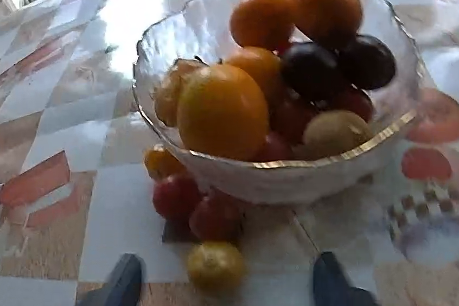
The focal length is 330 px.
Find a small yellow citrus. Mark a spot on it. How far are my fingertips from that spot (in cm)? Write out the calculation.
Where the fingertips would meet: at (228, 268), depth ~ 12.9 cm
Small yellow citrus: at (216, 265), depth ~ 11.4 cm
Ahead = object depth - fingertip depth = 11.4 - 12.9 = -1.5 cm
Right of the fingertips ~ -0.4 cm
Down from the fingertips ~ -0.5 cm
Straight-line distance = sqrt(ahead**2 + right**2 + down**2) = sqrt((-1.5)**2 + (-0.4)**2 + (-0.5)**2) = 1.6 cm
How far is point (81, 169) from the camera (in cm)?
18.0
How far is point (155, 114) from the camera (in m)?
0.126
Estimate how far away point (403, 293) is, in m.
0.111
